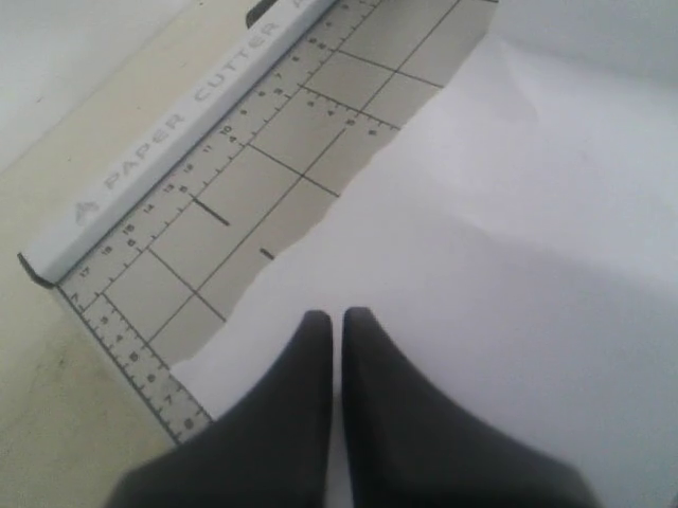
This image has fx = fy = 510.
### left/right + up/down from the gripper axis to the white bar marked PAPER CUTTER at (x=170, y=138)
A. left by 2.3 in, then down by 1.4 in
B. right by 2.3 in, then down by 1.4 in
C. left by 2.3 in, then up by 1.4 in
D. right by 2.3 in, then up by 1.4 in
C.

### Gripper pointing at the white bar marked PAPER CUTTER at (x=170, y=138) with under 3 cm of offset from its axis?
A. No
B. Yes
A.

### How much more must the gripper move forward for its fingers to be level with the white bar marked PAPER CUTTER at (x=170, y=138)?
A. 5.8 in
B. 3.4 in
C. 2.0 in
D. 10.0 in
B.

